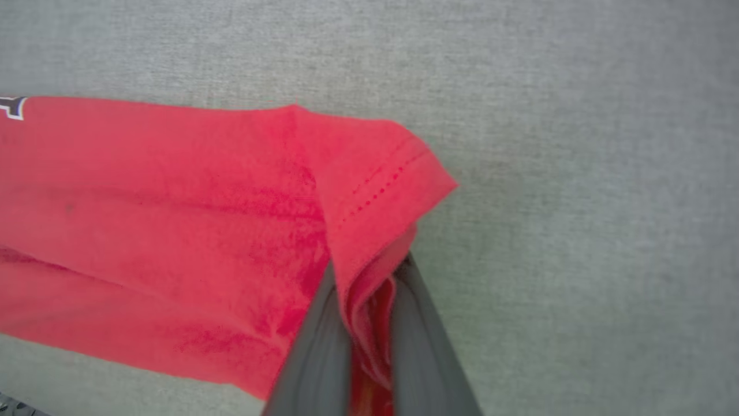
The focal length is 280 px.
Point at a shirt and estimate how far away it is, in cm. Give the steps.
Pixel: (172, 231)
Endpoints: (219, 383), (229, 110)
Span in pixels = sqrt((229 - 219)^2 + (383 - 110)^2) = 273 px
Real span ≈ 12.9 cm
Depth = focal length * real span / span in pixels = 280 * 12.9 / 273 = 13.2 cm
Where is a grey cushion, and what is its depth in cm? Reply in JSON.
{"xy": [577, 173], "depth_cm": 11.6}
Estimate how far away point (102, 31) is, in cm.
14.4
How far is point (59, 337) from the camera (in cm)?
14.4
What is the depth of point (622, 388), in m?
0.111
